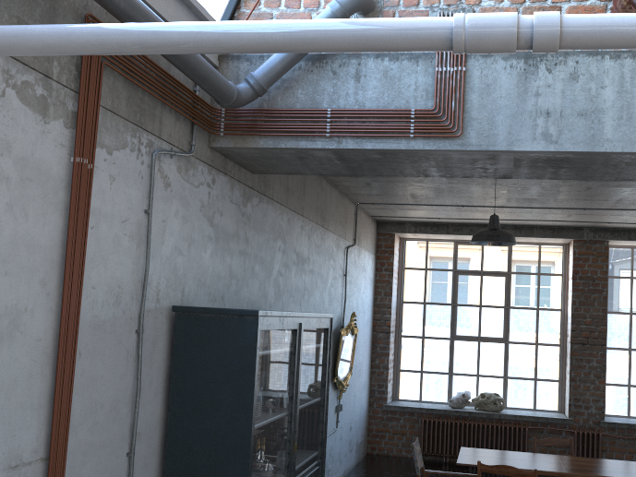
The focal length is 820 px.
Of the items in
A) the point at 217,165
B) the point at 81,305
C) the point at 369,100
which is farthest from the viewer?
the point at 217,165

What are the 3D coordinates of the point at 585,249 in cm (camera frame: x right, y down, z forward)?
(434, 18, 1319)

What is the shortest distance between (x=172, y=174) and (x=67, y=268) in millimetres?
1428

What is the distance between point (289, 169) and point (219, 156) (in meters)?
0.71

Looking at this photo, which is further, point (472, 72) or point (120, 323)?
point (472, 72)

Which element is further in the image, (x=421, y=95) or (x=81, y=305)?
(x=421, y=95)

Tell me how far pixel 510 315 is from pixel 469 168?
28.0 feet

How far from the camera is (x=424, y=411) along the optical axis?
1338 centimetres

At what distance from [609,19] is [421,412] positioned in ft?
38.9

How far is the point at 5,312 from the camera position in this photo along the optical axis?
348 centimetres

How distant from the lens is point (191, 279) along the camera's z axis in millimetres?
5569

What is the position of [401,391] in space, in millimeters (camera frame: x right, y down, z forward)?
(1461, 2693, 14357)

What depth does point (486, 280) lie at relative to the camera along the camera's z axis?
14237 millimetres

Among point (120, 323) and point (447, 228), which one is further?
point (447, 228)

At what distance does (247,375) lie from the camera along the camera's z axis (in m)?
5.02

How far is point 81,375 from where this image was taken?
4.14 m

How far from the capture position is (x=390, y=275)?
13.8m

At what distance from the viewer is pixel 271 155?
599 cm

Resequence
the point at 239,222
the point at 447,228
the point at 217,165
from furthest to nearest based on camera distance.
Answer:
1. the point at 447,228
2. the point at 239,222
3. the point at 217,165

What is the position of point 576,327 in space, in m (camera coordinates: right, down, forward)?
(4.16, 1.43, 13.09)

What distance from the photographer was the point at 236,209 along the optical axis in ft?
21.2

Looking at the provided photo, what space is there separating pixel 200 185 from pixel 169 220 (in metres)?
0.59

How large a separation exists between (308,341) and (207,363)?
1612 mm
